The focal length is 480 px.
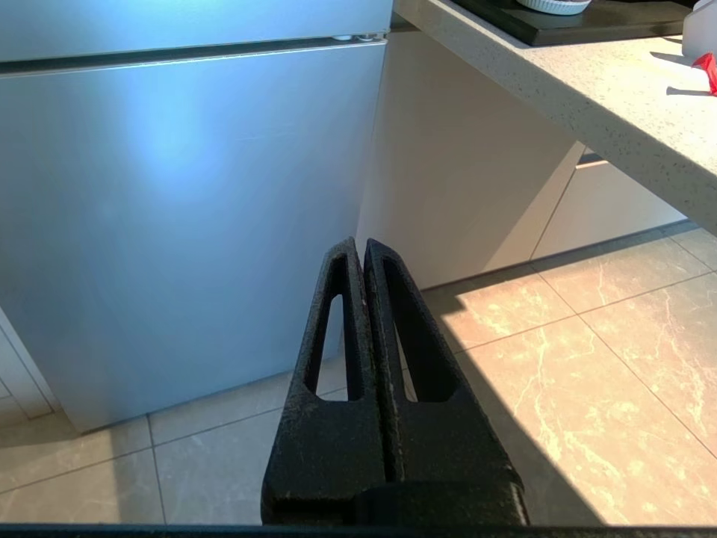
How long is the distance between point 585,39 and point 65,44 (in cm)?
60.1

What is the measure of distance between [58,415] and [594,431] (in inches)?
48.14

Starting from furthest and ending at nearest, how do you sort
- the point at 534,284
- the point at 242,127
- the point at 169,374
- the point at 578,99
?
the point at 534,284 → the point at 169,374 → the point at 242,127 → the point at 578,99

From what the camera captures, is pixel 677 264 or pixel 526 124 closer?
pixel 526 124

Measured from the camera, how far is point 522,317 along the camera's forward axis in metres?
1.405

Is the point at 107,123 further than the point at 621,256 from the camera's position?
No

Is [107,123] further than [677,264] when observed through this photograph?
No

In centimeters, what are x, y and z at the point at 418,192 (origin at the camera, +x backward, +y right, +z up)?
(-103.2, 12.1, 16.2)

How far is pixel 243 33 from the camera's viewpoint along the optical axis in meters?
0.598

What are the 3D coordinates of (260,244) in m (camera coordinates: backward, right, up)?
(-0.843, -0.174, 0.044)

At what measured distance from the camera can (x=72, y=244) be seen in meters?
0.684

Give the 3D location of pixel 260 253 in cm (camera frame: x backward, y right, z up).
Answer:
(-85.8, -17.7, 2.9)

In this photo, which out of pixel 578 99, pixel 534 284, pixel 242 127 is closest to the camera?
pixel 578 99

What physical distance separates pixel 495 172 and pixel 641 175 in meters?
0.671

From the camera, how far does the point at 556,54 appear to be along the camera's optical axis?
1.837 ft

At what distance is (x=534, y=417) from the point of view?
46.77 inches

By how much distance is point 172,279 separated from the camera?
31.97 inches

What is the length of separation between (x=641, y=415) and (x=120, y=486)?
1198 millimetres

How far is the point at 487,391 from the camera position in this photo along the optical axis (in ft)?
4.006

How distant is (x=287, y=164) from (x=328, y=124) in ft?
0.288

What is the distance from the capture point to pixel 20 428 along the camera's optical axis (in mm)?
996

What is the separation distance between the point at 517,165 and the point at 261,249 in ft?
2.031

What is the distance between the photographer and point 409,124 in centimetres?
89.2
